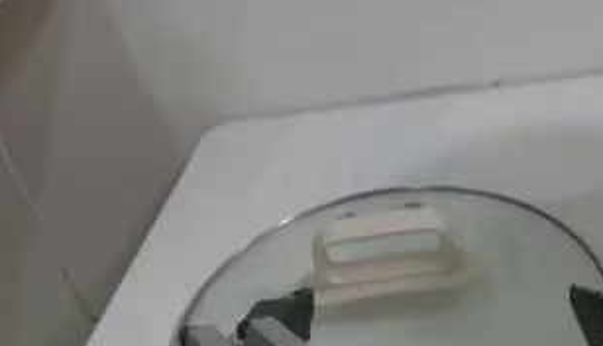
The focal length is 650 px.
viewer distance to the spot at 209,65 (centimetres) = 73.2
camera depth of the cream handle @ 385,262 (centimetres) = 41.2
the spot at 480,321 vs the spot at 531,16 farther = spot at 531,16
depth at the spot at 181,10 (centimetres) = 70.7
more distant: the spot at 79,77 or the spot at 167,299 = spot at 79,77
